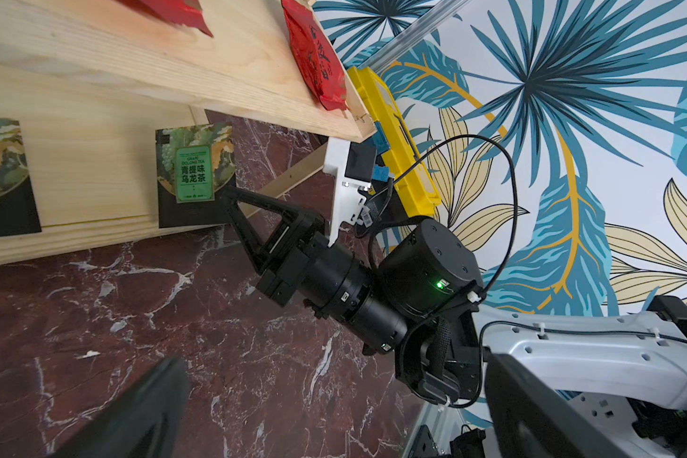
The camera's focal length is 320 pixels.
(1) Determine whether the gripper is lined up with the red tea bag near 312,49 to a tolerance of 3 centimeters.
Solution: no
